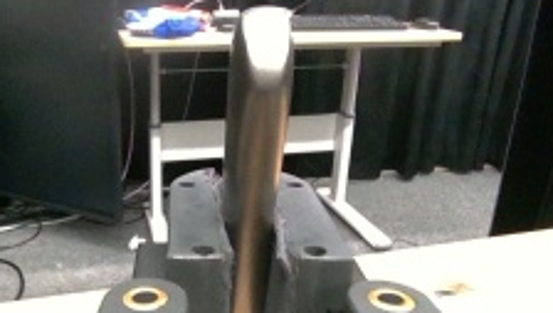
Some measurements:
what's the real distance the spot at (475, 296) to the knife at pixel (257, 97)

0.55 meters

what's the real distance the spot at (361, 70) to the spot at (438, 149)

0.57 meters

what's the real distance the spot at (299, 267) to the spot at (544, 23)

1.53 meters

what's the real distance the spot at (206, 75) to the spot at (378, 92)

0.77 meters

Check whether the knife at pixel (257, 97) lies at a greater depth than the spot at (361, 70). Return a boolean.

false

Is the distance from the camera to the spot at (475, 296) smaller than the distance from the camera to the spot at (378, 92)? Return a boolean.

true

